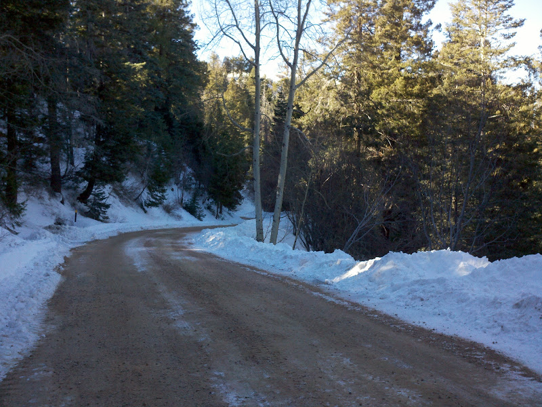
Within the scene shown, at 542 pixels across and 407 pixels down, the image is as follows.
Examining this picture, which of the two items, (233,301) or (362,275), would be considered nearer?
(233,301)

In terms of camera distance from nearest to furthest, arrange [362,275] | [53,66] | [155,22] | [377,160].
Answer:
1. [362,275]
2. [53,66]
3. [377,160]
4. [155,22]

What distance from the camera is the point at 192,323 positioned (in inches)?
253

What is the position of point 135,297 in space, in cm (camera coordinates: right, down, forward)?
(-246, 171, 816)

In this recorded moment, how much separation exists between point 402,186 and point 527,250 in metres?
8.96

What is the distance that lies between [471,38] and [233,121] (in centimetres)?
2317

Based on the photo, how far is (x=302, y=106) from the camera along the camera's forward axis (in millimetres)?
27562

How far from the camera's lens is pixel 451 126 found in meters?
18.6

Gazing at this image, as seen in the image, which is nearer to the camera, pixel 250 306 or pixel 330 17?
pixel 250 306

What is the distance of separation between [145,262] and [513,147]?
20870mm

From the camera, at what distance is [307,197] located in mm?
23641

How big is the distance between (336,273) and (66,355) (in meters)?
6.78

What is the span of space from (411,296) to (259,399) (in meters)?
4.62

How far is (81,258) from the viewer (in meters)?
14.1

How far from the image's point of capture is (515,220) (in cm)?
2306

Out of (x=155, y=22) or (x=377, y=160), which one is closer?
(x=377, y=160)

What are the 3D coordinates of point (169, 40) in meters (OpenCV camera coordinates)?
(-10.67, -17.17, 47.12)

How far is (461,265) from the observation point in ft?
29.0

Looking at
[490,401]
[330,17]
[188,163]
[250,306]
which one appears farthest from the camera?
[188,163]

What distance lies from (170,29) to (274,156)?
2107 cm

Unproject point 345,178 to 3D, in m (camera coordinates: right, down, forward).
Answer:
(3.91, -1.33, 23.36)

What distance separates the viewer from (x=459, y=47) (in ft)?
115

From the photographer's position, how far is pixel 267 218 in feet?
143
